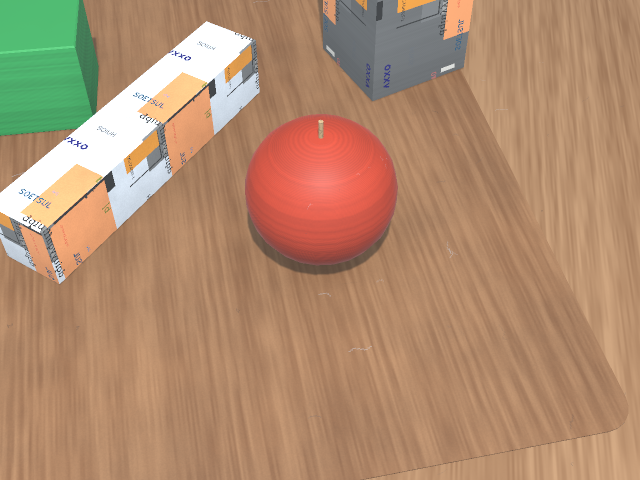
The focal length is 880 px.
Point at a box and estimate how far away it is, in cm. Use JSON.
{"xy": [126, 151], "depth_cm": 48.0}
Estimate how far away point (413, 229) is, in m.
0.498
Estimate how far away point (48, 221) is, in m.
0.446
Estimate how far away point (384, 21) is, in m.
0.530
